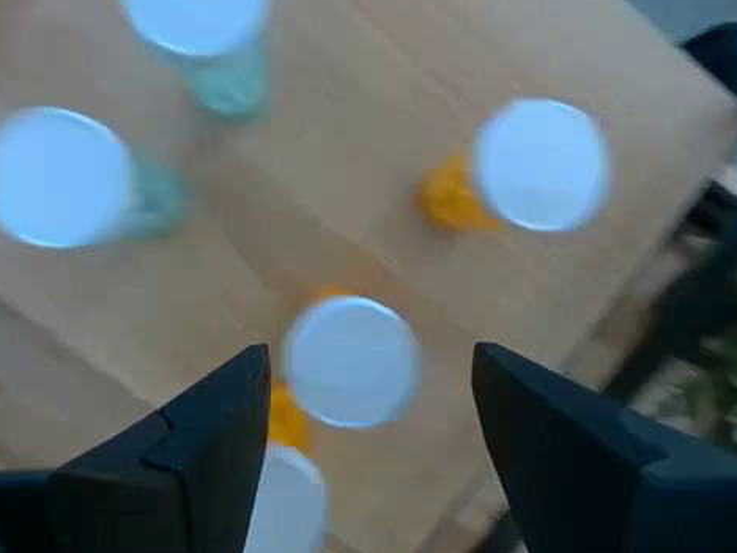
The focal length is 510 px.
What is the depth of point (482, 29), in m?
0.159
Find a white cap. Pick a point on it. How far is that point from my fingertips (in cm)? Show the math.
Where the fingertips would meet: at (380, 364), depth ~ 10.9 cm
White cap: at (539, 167), depth ~ 10.1 cm
Forward = object depth - fingertip depth = 10.1 - 10.9 = -0.8 cm
Right of the fingertips ~ 3.1 cm
Down from the fingertips ~ -4.0 cm
Straight-line distance = sqrt(forward**2 + right**2 + down**2) = sqrt((-0.8)**2 + 3.1**2 + (-4.0)**2) = 5.1 cm
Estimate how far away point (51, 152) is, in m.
0.095
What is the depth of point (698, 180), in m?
0.169
